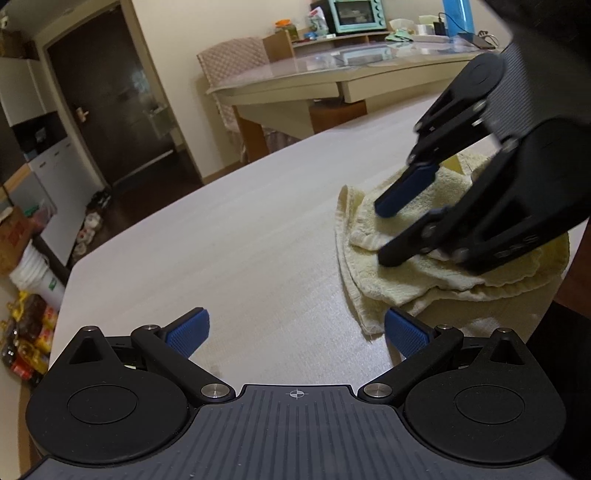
### Give a pixel on a white counter, and its distance along the optical axis in centimetres. Not visible? Then just say "missing".
(241, 228), 27.6 centimetres

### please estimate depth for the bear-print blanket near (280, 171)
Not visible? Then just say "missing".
missing

